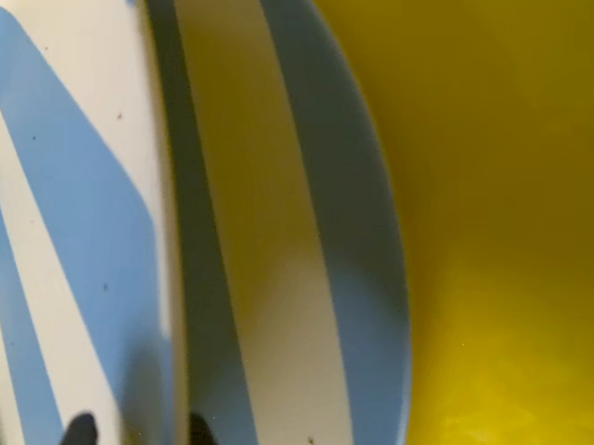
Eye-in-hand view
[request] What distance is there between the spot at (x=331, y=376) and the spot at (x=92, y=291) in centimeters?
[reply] 4.8
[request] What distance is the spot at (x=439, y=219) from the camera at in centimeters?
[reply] 12.8
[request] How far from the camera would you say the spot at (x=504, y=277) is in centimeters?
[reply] 12.4
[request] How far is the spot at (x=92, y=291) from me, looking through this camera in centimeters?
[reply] 10.9
